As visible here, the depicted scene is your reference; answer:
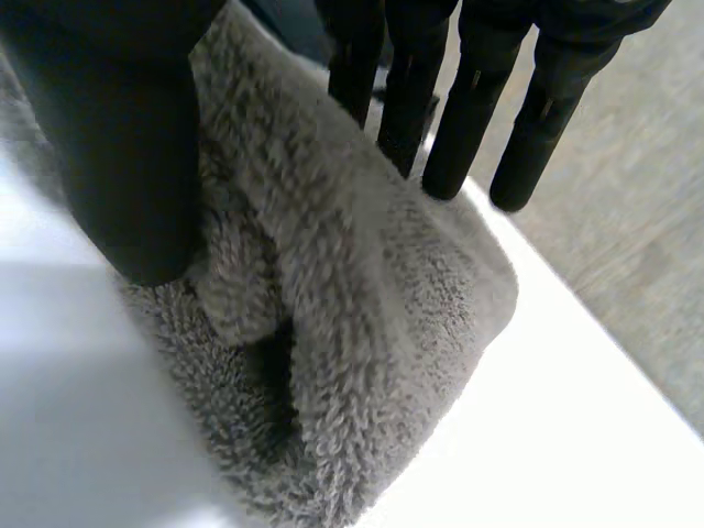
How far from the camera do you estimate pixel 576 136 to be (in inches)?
25.32

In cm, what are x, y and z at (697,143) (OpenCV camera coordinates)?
(44.5, -14.9, 54.6)

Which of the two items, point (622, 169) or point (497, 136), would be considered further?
point (497, 136)

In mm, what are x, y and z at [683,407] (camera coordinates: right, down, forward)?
(412, 181, 527)

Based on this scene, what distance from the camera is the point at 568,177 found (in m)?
0.645

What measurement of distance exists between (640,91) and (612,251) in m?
0.224

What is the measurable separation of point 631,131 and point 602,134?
0.120ft

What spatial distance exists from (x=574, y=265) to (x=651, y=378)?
17.4 centimetres

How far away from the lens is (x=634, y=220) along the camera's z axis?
22.92 inches

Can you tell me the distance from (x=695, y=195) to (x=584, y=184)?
13.1 cm

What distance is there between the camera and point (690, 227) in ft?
1.778

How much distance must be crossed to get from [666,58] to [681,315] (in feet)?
1.125

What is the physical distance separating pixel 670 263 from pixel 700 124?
0.590 feet

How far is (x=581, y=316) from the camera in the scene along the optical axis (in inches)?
21.34

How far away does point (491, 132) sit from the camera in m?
0.732

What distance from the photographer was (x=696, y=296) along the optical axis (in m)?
0.530

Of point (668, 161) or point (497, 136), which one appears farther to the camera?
point (497, 136)

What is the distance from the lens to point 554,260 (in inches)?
25.39

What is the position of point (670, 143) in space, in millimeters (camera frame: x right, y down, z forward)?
(424, -154, 565)

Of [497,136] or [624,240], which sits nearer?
[624,240]

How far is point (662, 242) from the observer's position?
55.9cm
